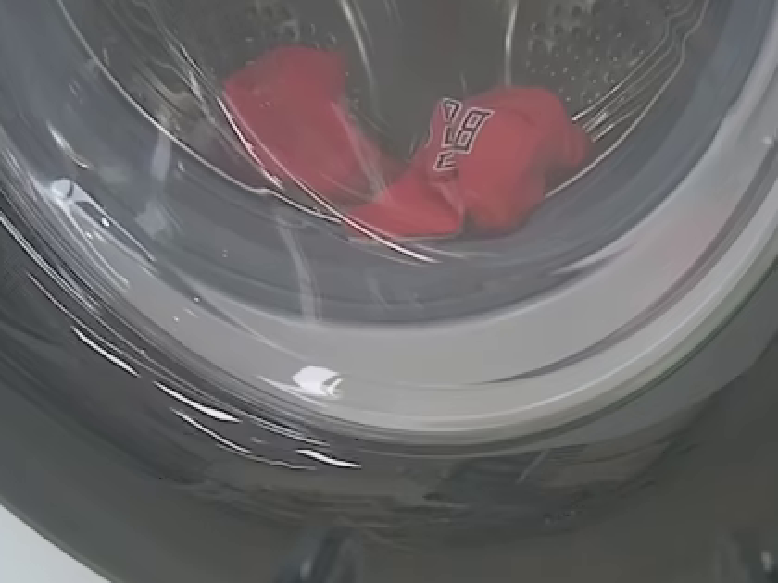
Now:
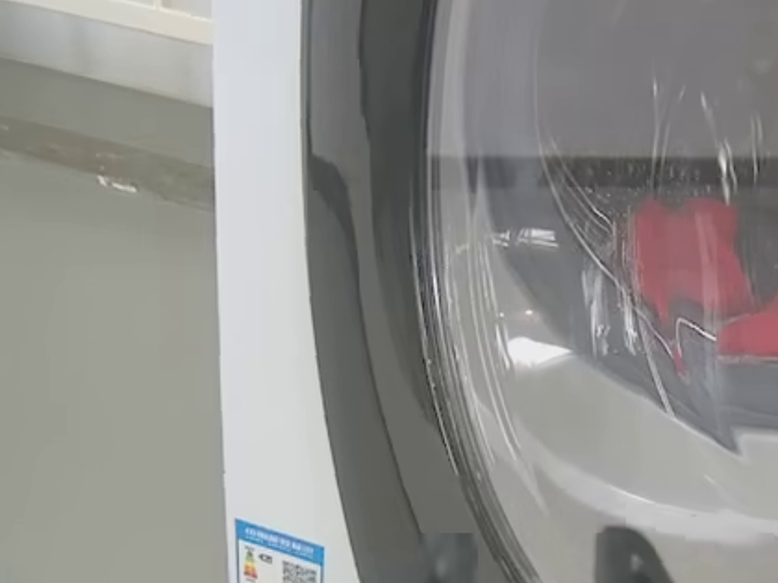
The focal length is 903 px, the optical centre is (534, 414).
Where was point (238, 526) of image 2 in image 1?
out of view
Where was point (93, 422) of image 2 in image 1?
out of view
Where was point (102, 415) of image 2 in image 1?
out of view
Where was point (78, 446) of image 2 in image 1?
out of view
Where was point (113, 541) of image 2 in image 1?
out of view
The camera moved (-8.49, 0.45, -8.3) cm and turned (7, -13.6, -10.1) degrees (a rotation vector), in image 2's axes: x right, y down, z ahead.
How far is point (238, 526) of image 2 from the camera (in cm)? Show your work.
Match in image 1: out of view, so can't triangulate
Estimated depth ≈ 63.2 cm
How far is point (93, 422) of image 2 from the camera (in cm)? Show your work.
Match in image 1: out of view, so can't triangulate
Estimated depth ≈ 91.4 cm
